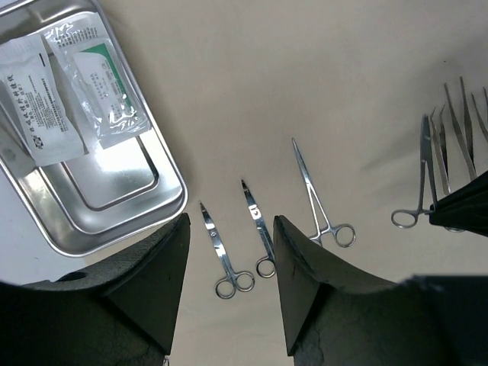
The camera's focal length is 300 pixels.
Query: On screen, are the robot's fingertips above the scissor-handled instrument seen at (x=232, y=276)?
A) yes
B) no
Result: A) yes
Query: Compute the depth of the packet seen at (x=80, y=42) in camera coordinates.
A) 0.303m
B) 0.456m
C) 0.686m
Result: A) 0.303m
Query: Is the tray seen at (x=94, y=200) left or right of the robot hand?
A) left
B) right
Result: A) left
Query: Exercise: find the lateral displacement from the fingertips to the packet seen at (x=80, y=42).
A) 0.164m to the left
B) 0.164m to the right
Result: A) 0.164m to the left
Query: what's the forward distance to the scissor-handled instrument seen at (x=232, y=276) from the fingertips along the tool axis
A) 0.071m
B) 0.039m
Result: A) 0.071m
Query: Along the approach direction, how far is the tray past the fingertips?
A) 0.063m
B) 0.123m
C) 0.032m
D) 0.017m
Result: B) 0.123m
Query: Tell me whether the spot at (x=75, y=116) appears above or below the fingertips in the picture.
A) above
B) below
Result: A) above
